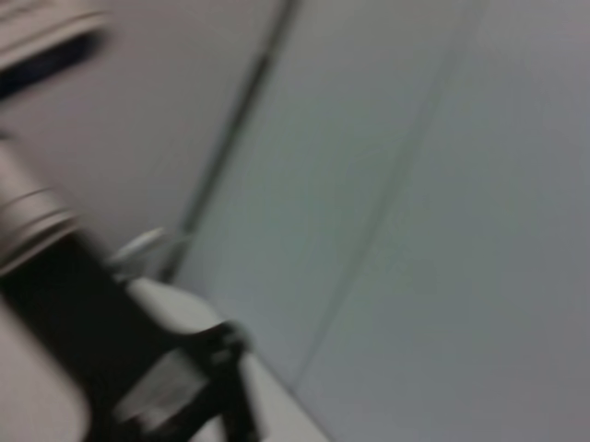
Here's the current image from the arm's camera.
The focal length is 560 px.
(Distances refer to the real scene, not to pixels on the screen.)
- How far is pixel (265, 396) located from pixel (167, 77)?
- around 57.6 cm
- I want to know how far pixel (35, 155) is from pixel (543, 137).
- around 77.0 cm
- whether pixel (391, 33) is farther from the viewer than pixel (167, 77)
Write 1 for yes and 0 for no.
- 0
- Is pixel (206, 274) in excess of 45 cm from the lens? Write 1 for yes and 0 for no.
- 1
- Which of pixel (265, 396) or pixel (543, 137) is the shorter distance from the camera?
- pixel (543, 137)
